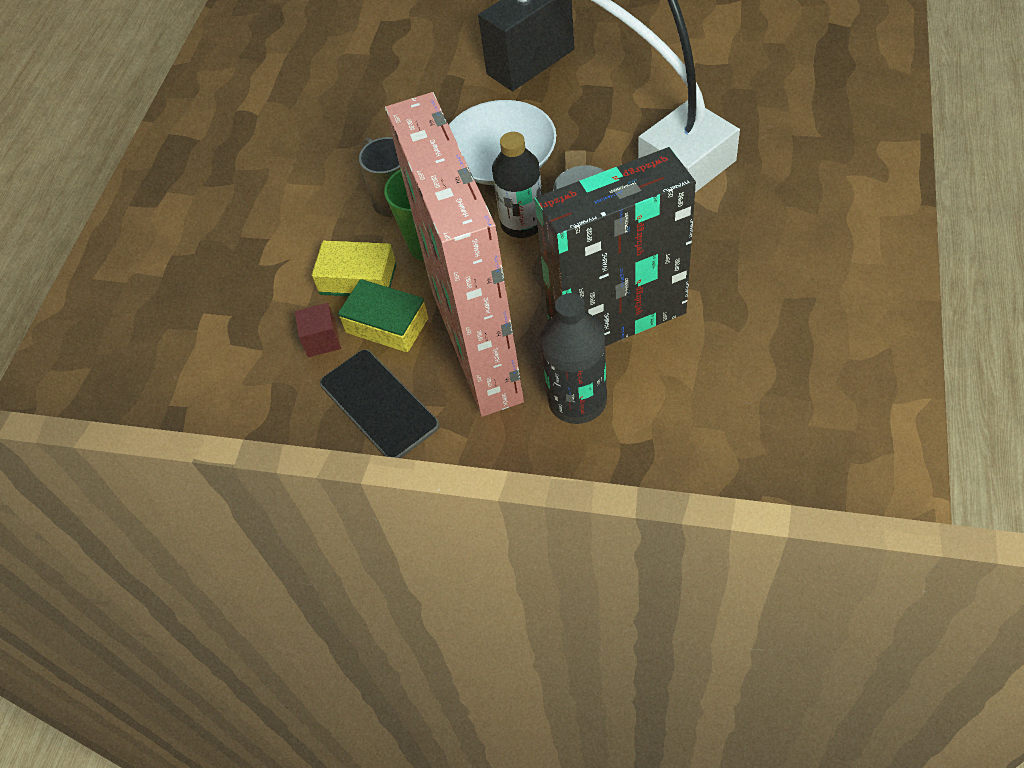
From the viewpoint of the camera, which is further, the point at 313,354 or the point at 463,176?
the point at 313,354

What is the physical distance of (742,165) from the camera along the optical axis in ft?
4.512

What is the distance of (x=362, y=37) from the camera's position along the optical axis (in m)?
1.605

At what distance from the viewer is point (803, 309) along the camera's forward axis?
1235 mm

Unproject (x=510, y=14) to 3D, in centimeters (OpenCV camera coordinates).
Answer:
(-0.2, -51.4, 142.9)

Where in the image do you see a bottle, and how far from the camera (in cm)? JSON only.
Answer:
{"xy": [574, 361], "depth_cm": 107.4}

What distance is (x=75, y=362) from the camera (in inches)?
51.10

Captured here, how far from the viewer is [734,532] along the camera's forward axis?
1.877 ft

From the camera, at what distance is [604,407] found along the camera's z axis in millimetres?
1183

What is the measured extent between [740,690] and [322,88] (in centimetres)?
111.5

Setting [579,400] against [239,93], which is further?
[239,93]

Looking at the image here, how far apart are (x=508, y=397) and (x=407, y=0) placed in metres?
0.801

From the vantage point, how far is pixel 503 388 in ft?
3.813

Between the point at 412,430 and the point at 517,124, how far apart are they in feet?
1.654

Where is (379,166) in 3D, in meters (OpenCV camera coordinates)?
(-0.179, -0.293, 1.386)

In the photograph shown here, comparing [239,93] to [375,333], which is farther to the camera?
[239,93]

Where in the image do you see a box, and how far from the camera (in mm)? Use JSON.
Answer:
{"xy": [621, 243], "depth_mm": 1092}

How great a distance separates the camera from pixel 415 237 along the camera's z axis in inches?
50.79

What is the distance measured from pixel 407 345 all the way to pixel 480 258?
11.63 inches
